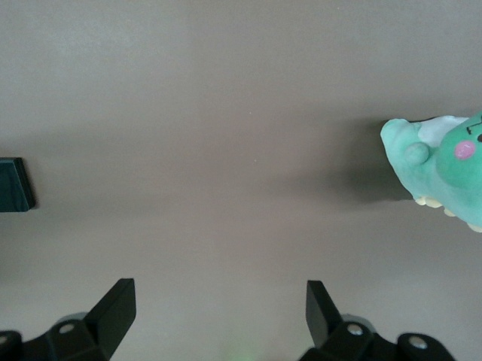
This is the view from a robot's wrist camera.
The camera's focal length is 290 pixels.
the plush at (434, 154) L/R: right
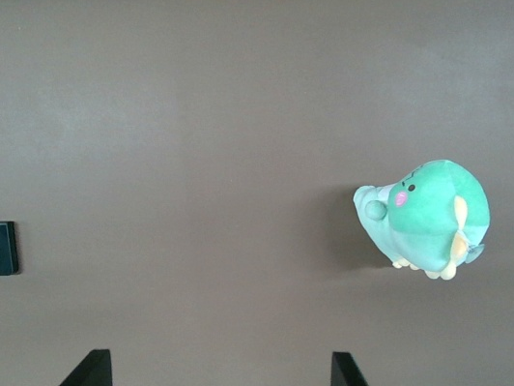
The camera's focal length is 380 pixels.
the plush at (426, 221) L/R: right
